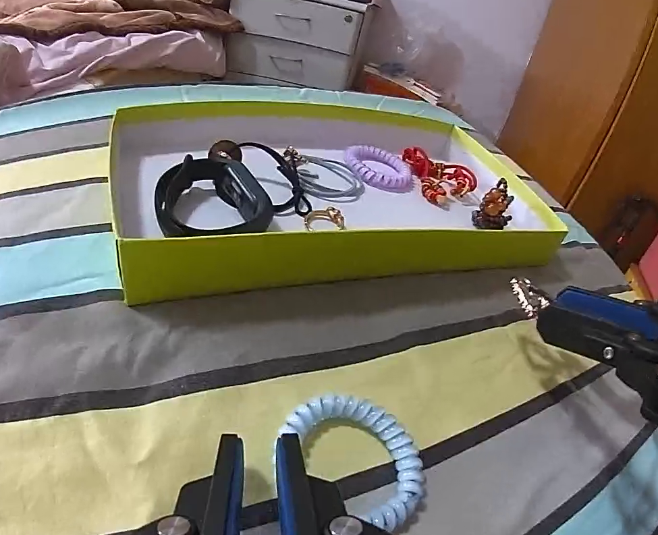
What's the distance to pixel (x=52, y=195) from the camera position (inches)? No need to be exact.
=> 8in.
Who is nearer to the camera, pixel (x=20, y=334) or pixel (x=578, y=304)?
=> Pixel (x=20, y=334).
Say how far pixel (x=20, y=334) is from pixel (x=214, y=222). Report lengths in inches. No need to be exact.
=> 4in.
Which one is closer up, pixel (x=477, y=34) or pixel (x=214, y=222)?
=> Pixel (x=214, y=222).
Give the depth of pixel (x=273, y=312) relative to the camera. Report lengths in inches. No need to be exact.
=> 7in.
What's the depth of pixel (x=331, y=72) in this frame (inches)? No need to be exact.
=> 46in.
